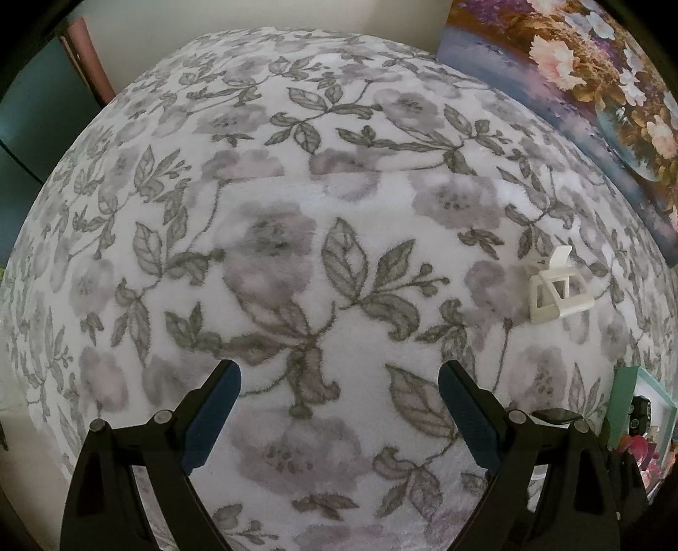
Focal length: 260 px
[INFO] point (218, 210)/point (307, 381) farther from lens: Point (218, 210).
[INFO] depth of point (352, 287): 14.7 cm.
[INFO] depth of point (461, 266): 15.2 cm.
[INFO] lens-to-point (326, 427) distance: 12.7 cm.
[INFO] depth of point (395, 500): 11.4 cm.
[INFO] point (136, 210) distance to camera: 16.2 cm.
